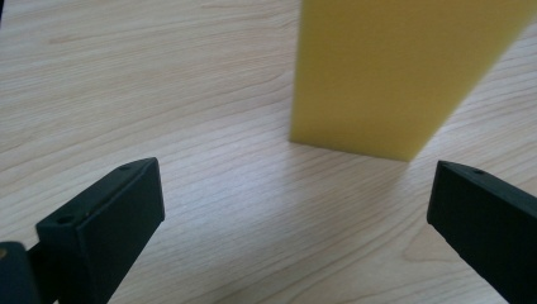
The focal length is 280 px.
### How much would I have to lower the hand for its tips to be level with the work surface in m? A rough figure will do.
0.03 metres

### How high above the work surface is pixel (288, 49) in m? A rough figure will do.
0.00 metres

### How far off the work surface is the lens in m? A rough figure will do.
0.14 metres

